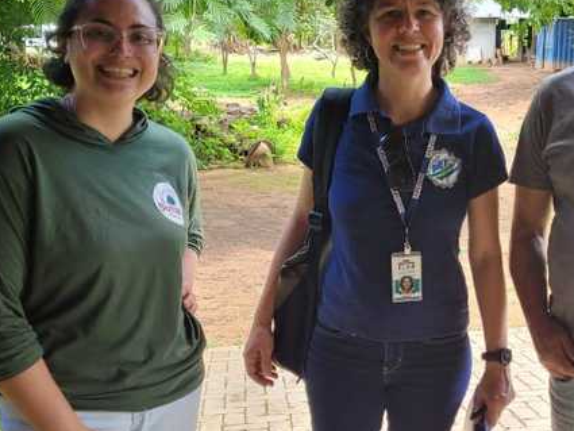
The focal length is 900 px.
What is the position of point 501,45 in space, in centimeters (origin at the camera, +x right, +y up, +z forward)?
(699, 556, 2876)

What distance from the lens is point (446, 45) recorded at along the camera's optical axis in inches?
85.0

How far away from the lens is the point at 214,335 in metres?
5.96

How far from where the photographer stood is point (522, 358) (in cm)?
512

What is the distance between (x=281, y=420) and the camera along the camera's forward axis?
14.1ft

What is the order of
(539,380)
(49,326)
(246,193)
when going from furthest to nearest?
(246,193), (539,380), (49,326)

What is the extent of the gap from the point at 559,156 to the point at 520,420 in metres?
2.46

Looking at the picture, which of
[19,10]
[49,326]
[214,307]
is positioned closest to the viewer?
[49,326]

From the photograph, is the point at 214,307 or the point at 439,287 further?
the point at 214,307

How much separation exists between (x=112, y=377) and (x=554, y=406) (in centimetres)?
104

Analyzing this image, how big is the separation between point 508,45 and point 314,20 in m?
17.1

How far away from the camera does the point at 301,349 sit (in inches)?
86.3

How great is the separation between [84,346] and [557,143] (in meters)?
1.09

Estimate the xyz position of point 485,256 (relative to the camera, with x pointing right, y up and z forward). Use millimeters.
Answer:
(467, -96, 2087)

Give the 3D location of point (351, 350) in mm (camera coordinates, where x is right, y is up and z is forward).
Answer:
(148, -306, 2048)

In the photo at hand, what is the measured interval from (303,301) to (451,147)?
1.71 feet

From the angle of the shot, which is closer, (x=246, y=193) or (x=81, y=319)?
(x=81, y=319)

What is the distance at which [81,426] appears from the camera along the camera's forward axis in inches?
65.4

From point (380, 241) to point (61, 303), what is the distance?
694 millimetres

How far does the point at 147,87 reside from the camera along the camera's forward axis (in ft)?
6.06

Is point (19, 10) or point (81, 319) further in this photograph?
point (19, 10)

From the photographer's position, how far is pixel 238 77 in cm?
2385

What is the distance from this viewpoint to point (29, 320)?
1.68m
